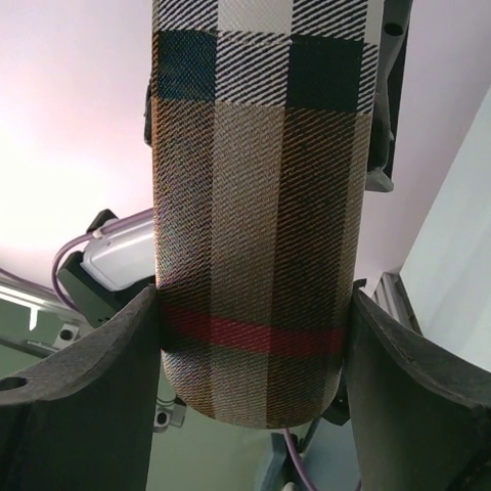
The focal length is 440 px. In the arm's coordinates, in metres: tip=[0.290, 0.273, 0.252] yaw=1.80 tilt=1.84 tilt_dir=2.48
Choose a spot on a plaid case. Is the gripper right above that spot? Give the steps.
Plaid case: at (264, 74)
Where the gripper would land: right of the picture
Offset right in the picture ~ 0.051 m (as if seen from straight overhead; perspective puts the point's pixel left of the landing spot)
Offset up in the picture ~ -0.053 m
Picture right, in the arm's axes = (cos(yaw), sin(yaw)) = (cos(1.80), sin(1.80)) = (-0.227, 0.974)
Picture up, in the arm's axes = (-sin(yaw), cos(yaw)) = (-0.974, -0.227)
Move = offset right * picture right + offset up * picture up = 0.051 * (-0.227, 0.974) + (-0.053) * (-0.974, -0.227) = (0.040, 0.062) m
Target = tip + move = (0.290, 0.273) + (0.040, 0.062) = (0.330, 0.335) m
Length of the move = sqrt(0.040**2 + 0.062**2) = 0.074 m
Lined up (within 0.02 m)? 0.074 >= 0.02, so no
